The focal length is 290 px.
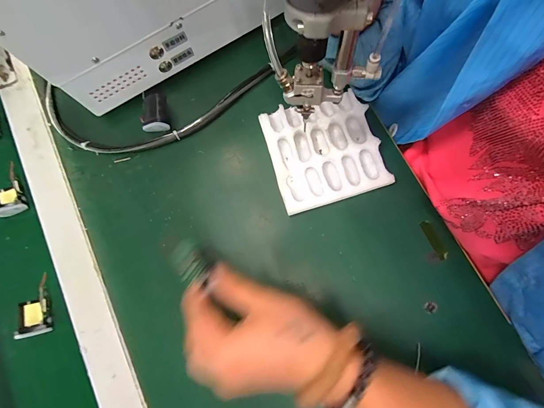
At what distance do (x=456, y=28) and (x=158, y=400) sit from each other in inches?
18.31

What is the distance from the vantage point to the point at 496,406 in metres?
0.219

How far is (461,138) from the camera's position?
32.7cm

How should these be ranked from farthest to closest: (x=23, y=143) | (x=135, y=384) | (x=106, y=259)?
(x=23, y=143) > (x=106, y=259) > (x=135, y=384)

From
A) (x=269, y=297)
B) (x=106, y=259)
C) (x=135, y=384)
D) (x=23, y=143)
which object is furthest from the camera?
(x=23, y=143)

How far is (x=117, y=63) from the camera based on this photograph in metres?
0.331

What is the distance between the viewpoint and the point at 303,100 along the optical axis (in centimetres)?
25.2

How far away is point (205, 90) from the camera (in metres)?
0.397

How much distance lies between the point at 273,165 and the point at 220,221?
96 mm

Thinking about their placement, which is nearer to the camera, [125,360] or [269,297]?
[269,297]

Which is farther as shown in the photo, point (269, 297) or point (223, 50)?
point (223, 50)

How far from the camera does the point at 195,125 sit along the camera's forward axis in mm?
379

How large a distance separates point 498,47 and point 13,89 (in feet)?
1.916

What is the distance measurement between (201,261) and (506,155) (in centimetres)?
29.4

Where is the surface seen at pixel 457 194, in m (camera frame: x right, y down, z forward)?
(0.211, -0.010, 0.331)

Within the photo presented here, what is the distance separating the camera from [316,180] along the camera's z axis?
0.351 meters

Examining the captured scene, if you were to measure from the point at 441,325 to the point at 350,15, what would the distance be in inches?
12.75

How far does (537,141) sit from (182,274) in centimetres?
31.2

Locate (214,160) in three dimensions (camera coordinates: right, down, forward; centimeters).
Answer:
(-7.4, -5.6, 37.6)

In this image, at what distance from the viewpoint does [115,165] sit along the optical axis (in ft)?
1.261

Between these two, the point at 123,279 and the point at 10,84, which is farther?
the point at 10,84

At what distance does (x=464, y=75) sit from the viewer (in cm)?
24.0

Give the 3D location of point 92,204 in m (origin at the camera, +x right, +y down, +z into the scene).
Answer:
(-0.234, 0.000, 0.378)
